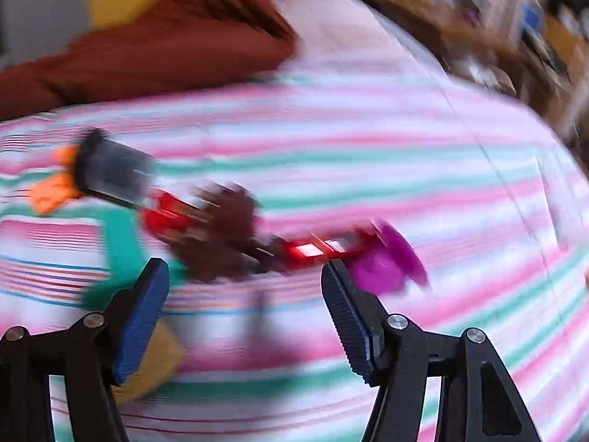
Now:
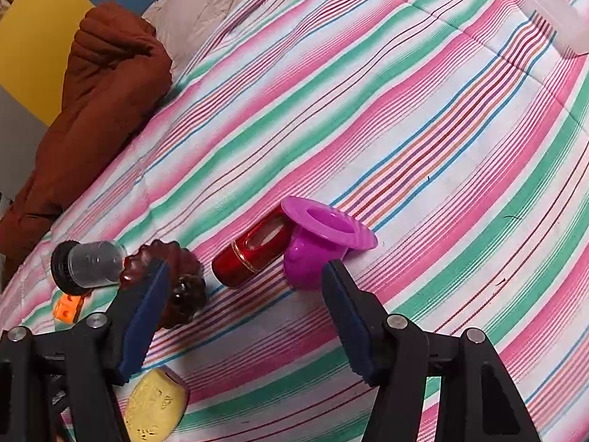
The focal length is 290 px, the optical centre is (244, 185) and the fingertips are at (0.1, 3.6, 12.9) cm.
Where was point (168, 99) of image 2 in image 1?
[257, 80]
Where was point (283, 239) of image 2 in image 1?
[357, 252]
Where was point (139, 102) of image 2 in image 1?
[244, 66]
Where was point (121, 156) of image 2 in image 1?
[184, 95]
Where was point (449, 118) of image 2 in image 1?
[477, 236]
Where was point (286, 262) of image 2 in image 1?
[361, 269]
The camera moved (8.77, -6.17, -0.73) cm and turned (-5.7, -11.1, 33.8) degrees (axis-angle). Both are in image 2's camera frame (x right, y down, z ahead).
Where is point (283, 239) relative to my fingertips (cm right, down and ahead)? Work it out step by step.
Match in image 1: (357, 252)
Lens distortion: small
Corrected for the turn = (357, 252) rotated by (5.7, 11.1, -33.8) degrees = (436, 131)
Parallax in x = 436 - 283 = 153 px
Pixels from centre = 436 - 244 = 192 px
Depth = (focal length · move right - pixels from centre · move ahead) / parallax = (290 · 8.77 - 192 · (-0.73)) / 153 = (2543.3 - (-140.16)) / 153 = 2683.46 / 153 = 17.5 cm
Right of the camera = (x - centre x) · depth / focal length = (283 - 244) · 17.5 / 290 = 2.4 cm
Down from the camera = (y - centre y) · depth / focal length = (239 - 185) · 17.5 / 290 = 3.3 cm
Offset = (right, down, depth) - fingertips = (2.4, 3.3, 17.5) - (0.1, 3.6, 12.9) = (2.3, -0.3, 4.6) cm
Between the fingers? no
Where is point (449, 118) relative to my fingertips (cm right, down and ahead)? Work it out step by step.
Match in image 1: (477, 236)
Lens distortion: too large to triangulate
Depth ≈ 15.5 cm
Right of the camera ≈ 13.8 cm
Down from the camera ≈ -4.5 cm
Offset = (right, down, depth) - fingertips = (13.8, -4.5, 15.5) - (0.1, 3.6, 12.9) = (13.7, -8.1, 2.6) cm
Between the fingers? no
